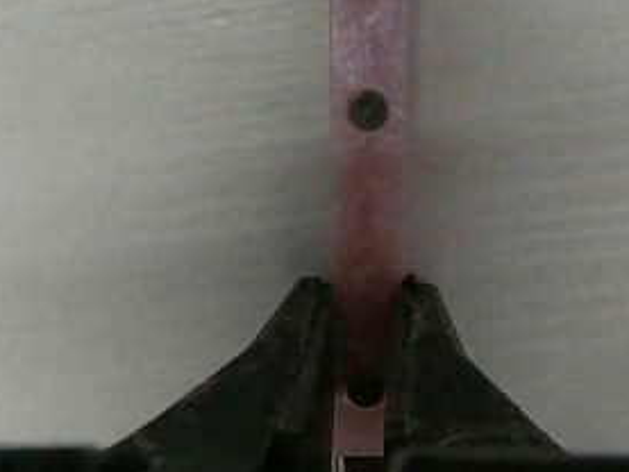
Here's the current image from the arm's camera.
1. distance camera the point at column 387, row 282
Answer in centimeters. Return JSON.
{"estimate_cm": 14.4}
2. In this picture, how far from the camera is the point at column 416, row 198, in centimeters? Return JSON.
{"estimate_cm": 14.5}
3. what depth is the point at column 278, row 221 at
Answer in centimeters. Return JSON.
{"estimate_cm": 14.9}
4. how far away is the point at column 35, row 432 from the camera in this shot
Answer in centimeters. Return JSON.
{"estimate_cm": 16.6}
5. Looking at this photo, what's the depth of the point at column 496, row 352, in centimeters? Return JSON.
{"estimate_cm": 15.3}
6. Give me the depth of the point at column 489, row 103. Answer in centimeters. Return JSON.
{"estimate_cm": 13.9}
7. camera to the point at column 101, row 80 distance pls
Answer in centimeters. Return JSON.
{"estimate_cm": 14.4}
